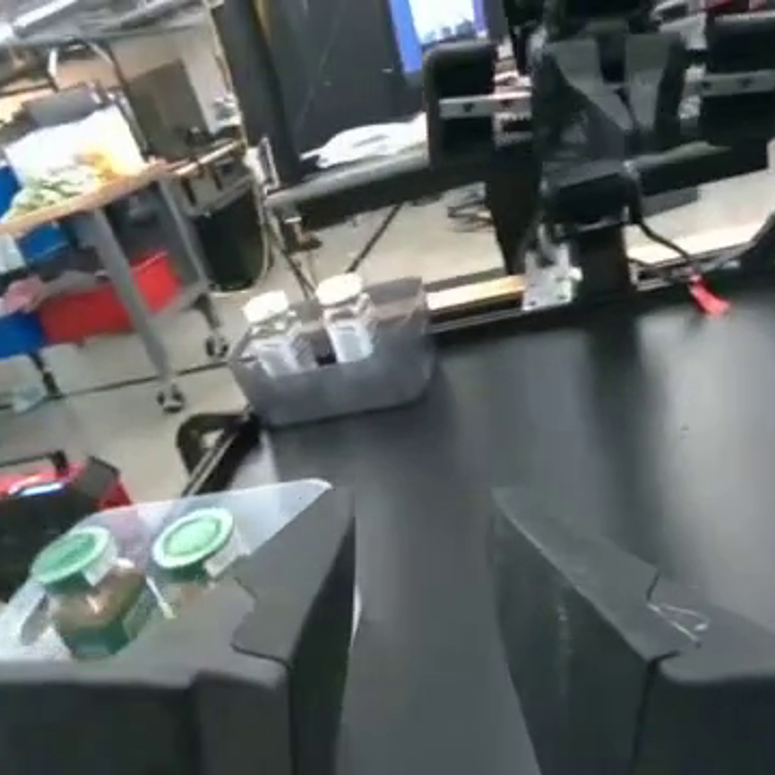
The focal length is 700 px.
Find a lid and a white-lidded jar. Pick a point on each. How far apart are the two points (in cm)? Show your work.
Lid: at (196, 534), depth ≈ 36.1 cm
White-lidded jar: at (278, 345), depth ≈ 71.8 cm
Difference across the image ≈ 12.3 cm
Depth difference = 71.8 - 36.1 = 35.7 cm
Distance = √(difference across the image² + depth difference²) = √(12.3² + 35.7²) = 37.8 cm
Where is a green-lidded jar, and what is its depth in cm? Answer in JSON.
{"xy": [91, 582], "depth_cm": 37.3}
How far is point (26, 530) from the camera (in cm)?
198.5
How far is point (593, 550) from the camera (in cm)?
8.1
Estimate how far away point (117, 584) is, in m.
0.390
